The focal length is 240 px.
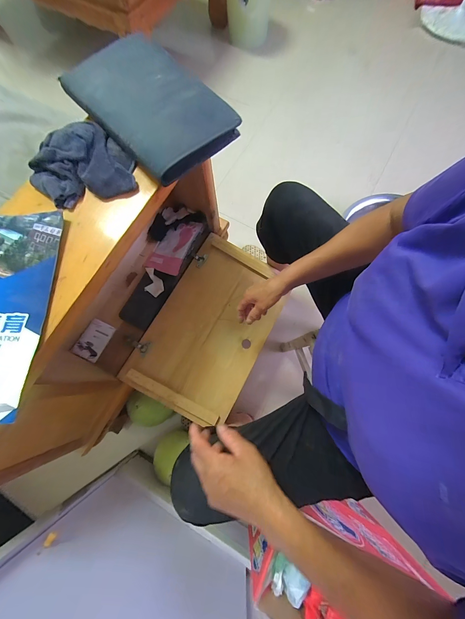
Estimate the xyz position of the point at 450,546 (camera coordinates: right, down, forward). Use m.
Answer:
(0.151, 0.164, 0.165)

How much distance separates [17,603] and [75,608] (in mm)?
81

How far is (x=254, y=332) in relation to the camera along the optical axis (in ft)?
2.221

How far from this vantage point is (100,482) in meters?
0.584

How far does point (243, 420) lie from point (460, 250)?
68.9 centimetres

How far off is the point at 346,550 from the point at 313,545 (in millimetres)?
47

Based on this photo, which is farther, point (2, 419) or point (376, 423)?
point (2, 419)

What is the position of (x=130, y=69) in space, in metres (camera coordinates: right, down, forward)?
(-0.161, -0.385, 0.386)

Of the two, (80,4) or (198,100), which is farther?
(80,4)

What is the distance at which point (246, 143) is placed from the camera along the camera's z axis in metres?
1.008

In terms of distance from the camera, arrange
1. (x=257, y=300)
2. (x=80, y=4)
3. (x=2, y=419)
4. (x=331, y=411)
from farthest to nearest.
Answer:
(x=80, y=4) > (x=257, y=300) > (x=331, y=411) > (x=2, y=419)

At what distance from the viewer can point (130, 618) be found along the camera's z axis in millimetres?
394

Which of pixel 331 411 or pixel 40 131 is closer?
pixel 331 411

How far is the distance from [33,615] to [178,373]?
406 mm

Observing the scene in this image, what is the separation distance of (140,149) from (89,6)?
1249 millimetres

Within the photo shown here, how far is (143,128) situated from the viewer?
35.8 centimetres

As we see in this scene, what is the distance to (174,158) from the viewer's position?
0.359 m

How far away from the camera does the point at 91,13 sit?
3.274 feet

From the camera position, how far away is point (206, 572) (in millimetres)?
531

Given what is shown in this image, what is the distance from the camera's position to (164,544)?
0.537 m

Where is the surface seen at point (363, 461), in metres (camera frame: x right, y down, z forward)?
(0.133, 0.153, 0.241)

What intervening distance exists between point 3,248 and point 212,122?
1.179 ft

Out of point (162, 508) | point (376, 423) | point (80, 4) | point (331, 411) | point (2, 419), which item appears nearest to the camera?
point (376, 423)
